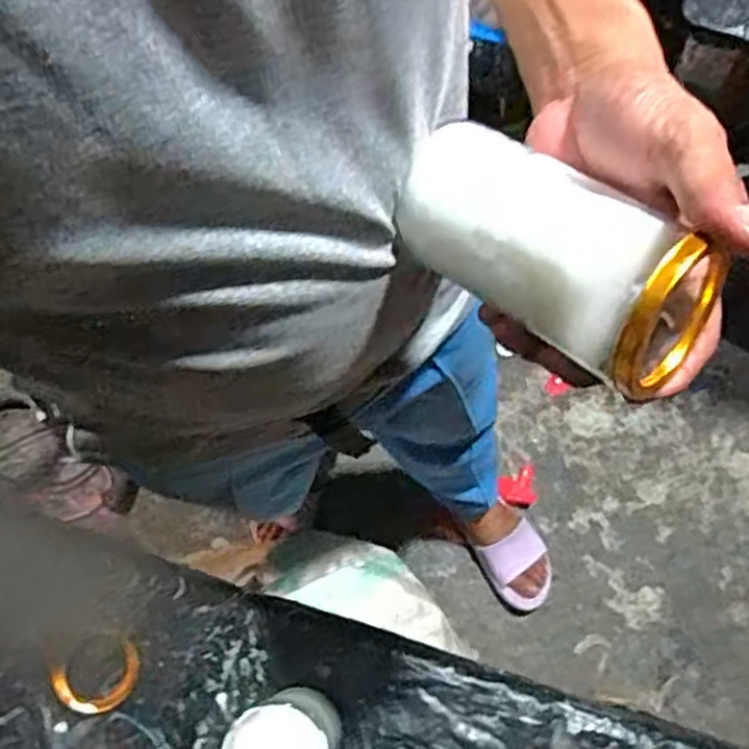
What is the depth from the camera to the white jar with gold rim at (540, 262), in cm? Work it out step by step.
Edge pixels: (413, 152), (695, 338)
Actual size parallel to the image plane: about 14.1 cm
Size in the image = sqrt((695 - 413)^2 + (338 - 152)^2) = 338 px
Focal length: about 780 px
Distance = focal length * actual size / size in the image = 780 * 14.1 / 338 = 32.5 cm
